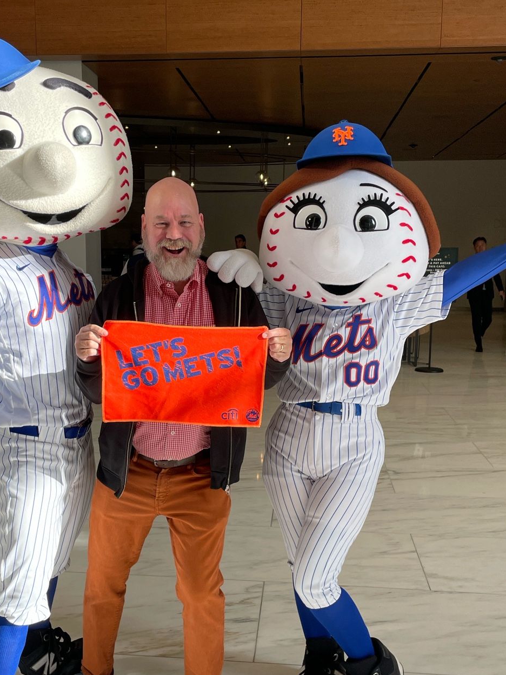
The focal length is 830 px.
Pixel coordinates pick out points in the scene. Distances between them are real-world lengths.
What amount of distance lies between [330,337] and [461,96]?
10115mm

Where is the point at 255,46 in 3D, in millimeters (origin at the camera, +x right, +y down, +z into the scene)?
(17, -2851, 8333)

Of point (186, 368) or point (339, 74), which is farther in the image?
point (339, 74)

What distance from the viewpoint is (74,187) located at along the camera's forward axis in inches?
95.5

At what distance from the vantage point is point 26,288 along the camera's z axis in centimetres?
243

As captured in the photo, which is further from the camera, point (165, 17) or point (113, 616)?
point (165, 17)

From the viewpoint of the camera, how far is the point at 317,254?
2.46m

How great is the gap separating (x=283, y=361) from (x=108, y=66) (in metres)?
7.42

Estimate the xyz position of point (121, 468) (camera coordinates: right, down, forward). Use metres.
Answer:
(-0.39, 0.39, 2.44)

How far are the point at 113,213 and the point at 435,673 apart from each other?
1987mm

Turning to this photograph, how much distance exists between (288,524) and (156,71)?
305 inches

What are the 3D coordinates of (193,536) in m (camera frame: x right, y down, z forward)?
(-0.18, 0.61, 2.51)

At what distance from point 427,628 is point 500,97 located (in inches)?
396

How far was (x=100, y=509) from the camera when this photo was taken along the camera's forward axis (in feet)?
8.35

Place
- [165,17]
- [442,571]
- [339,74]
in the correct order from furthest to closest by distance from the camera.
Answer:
[339,74]
[165,17]
[442,571]

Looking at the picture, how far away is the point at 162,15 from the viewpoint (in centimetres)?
832

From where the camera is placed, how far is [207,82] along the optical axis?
33.8 feet

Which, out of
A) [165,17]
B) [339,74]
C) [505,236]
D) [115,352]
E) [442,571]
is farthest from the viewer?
[505,236]

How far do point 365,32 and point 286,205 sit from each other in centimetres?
628

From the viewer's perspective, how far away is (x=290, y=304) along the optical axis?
2733mm

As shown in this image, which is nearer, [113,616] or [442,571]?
[113,616]

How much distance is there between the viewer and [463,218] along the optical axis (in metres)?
22.6

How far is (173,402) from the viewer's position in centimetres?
239
